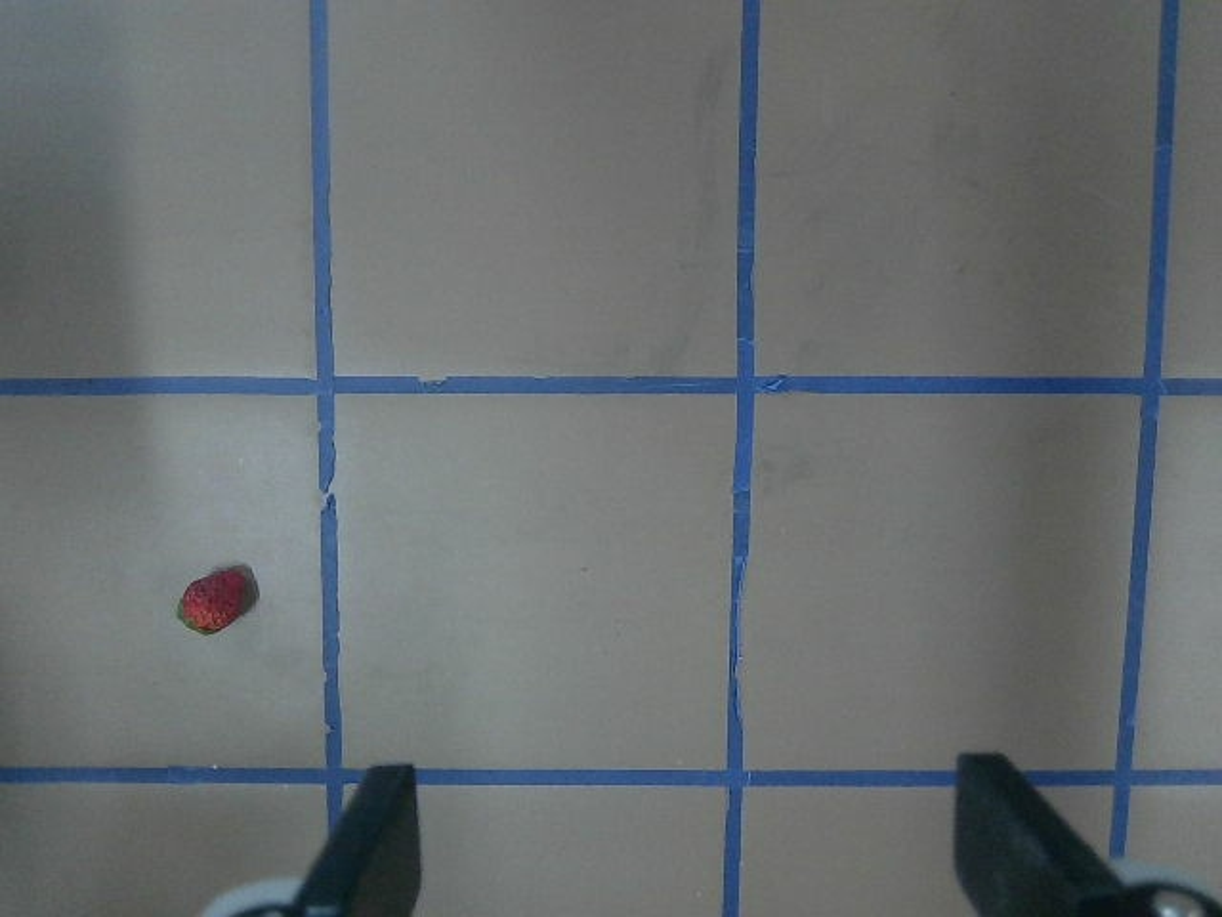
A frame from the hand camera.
* **the small red strawberry near (222,597) width across (cm):** 3.0
* **distance from camera to the small red strawberry near (222,597) (cm):** 50.6
